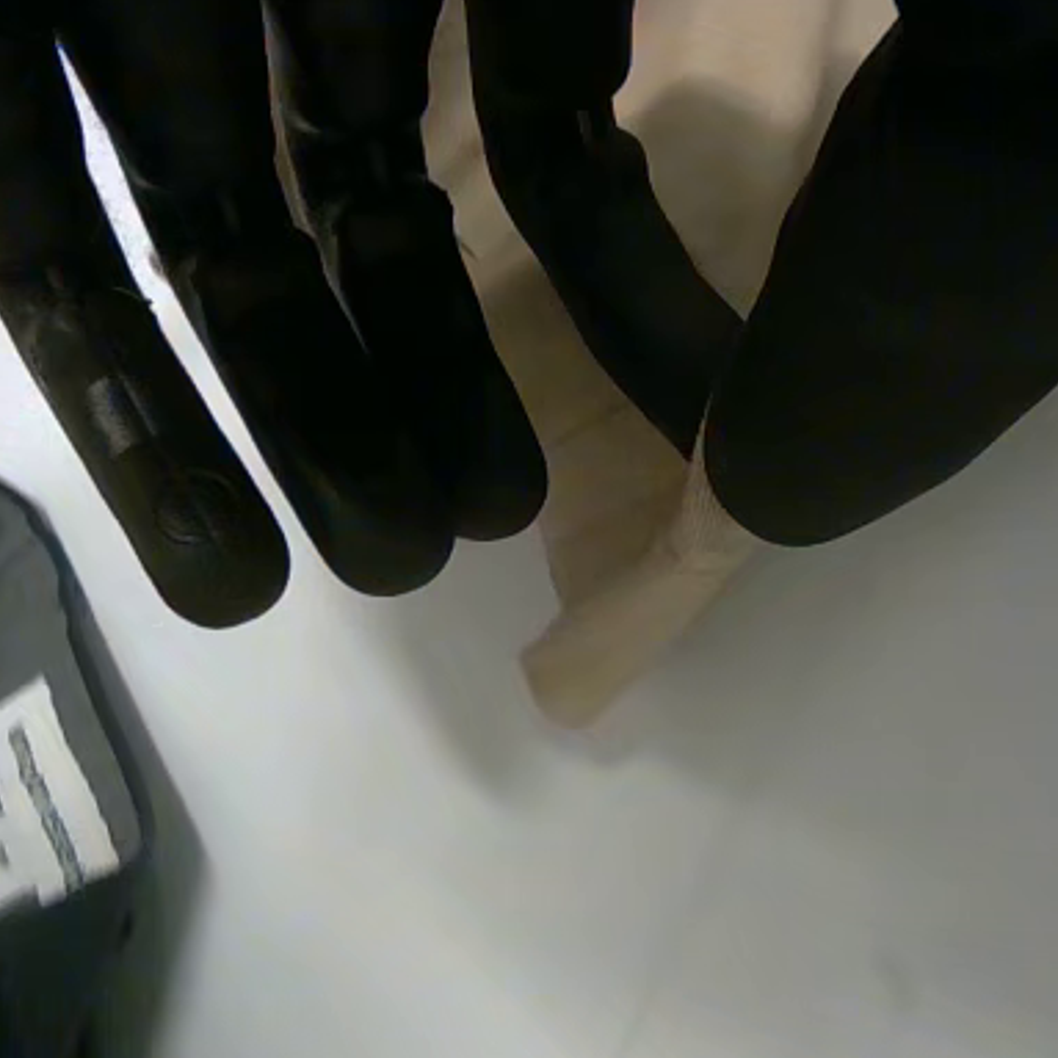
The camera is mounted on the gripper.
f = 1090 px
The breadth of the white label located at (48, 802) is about 0.7 in.
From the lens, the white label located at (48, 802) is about 8.2 in away.
